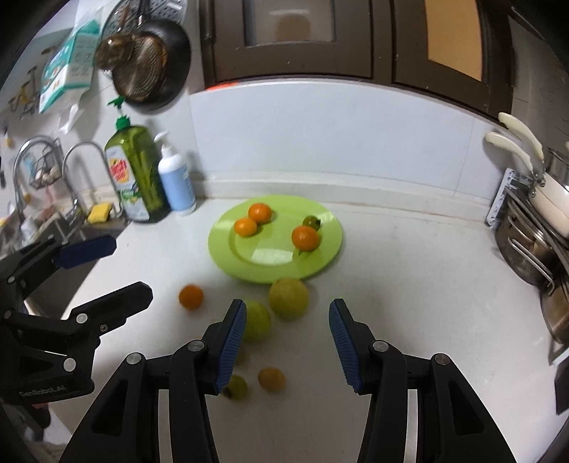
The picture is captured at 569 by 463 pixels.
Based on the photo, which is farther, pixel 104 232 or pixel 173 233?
pixel 104 232

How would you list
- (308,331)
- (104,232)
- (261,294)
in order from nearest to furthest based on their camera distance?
(308,331) < (261,294) < (104,232)

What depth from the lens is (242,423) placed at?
0.17 metres

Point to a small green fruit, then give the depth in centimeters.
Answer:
(311, 222), 36.4 centimeters

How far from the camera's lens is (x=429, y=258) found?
32.6 centimetres

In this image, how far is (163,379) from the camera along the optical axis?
6.2 cm

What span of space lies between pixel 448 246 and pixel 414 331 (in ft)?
0.70

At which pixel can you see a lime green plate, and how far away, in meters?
(249,264), 0.323 meters

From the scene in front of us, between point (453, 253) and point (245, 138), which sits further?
point (245, 138)

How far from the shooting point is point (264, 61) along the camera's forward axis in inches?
13.29

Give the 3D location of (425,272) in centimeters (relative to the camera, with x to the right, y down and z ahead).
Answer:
(22.4, 4.5, 30.4)

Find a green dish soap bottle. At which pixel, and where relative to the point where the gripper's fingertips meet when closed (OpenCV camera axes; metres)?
(137,175), offset (-0.304, -0.178, 0.222)

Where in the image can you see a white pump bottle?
(176,178)

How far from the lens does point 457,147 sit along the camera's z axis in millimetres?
322

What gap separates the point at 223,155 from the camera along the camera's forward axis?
1.429 ft

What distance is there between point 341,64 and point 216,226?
1.349ft

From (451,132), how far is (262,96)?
14.99 inches

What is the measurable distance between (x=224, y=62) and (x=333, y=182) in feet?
1.21

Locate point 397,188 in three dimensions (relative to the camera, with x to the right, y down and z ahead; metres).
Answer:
(0.232, -0.118, 0.412)

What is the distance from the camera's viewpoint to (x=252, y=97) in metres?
0.34

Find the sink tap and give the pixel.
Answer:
[65, 164]

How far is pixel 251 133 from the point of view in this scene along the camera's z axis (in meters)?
0.40
